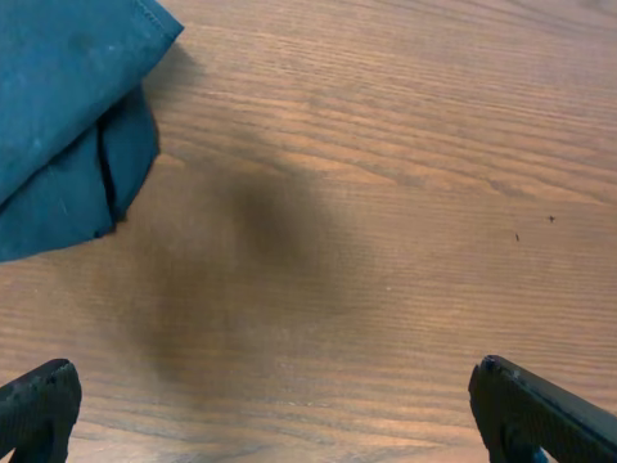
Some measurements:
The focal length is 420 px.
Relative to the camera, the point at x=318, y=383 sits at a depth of 10.2 inches.
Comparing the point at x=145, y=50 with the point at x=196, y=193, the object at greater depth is the point at x=196, y=193.
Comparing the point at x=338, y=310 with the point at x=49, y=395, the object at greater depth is the point at x=338, y=310.
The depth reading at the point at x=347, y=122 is 13.5 inches.
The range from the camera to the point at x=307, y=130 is 13.1 inches.
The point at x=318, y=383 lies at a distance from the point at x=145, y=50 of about 8.6 inches.
